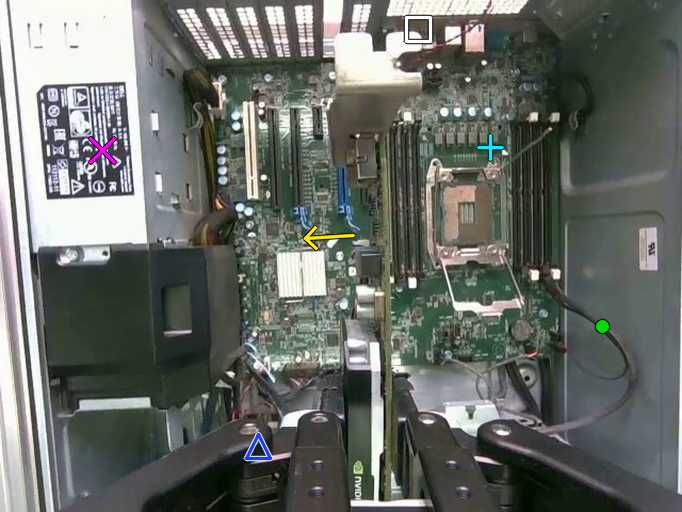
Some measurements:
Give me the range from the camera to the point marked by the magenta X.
~23.8 cm
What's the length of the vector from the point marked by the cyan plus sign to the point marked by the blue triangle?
~36.7 cm
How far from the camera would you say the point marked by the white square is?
~36.5 cm
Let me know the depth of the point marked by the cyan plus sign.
~39.0 cm
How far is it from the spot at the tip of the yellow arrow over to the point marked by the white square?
~20.9 cm
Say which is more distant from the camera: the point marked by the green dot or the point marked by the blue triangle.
The point marked by the green dot
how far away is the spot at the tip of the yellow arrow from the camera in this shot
~38.9 cm
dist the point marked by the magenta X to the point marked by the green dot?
~37.3 cm
